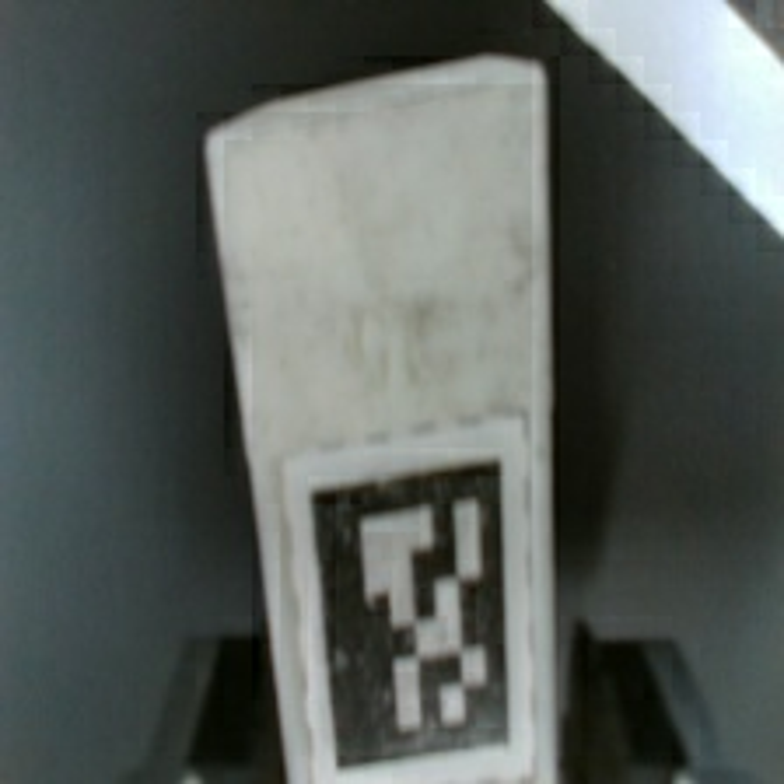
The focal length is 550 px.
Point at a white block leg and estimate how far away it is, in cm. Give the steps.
Location: (386, 316)
Endpoints: (243, 425), (551, 421)
Apparent size = √((551 - 243)² + (425 - 421)²) = 308 px
Physical size ≈ 3.4 cm
Distance from the camera = focal length · physical size / apparent size = 550 · 3.4 / 308 = 6.1 cm
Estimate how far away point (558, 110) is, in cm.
8.1
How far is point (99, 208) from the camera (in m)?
0.084
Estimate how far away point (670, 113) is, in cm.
8.1
